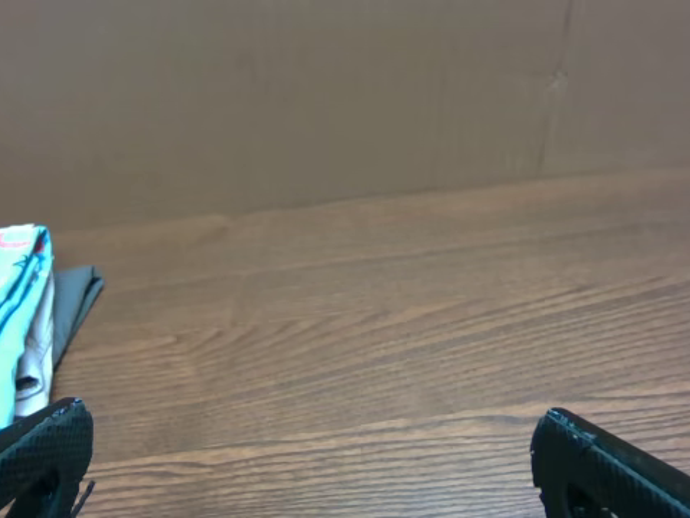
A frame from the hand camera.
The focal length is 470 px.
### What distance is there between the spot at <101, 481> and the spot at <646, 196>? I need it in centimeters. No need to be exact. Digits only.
65

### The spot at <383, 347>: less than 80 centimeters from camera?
yes

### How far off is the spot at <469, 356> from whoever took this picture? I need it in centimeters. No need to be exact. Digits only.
36

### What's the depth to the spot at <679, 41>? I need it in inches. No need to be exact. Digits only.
23

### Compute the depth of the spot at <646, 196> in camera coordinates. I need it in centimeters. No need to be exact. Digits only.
59

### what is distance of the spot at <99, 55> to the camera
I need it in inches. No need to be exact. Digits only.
19

